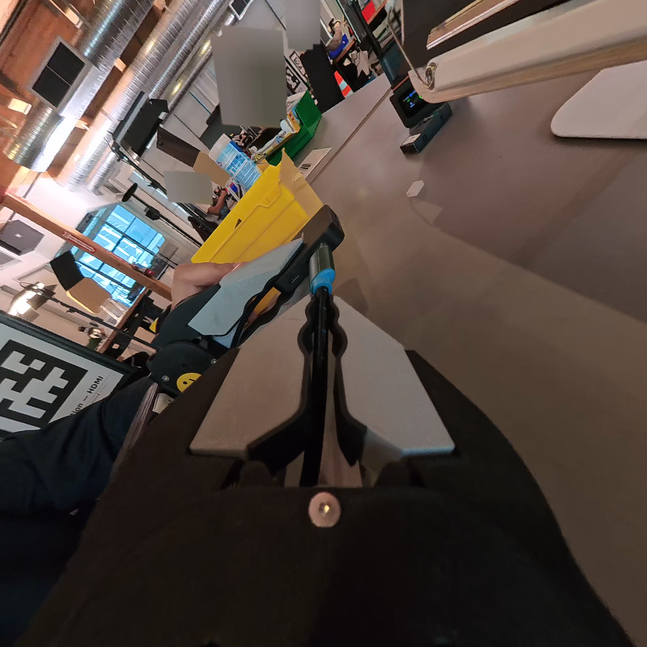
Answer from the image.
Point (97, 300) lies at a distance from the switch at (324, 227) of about 265.2 cm.
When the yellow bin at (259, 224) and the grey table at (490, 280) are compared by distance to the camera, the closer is the grey table.
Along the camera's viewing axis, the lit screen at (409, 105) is 36.1 cm out.
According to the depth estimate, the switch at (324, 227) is 17.6 cm from the camera.
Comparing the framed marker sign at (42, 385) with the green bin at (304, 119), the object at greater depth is the green bin.
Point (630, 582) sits 7.9 cm from the camera.
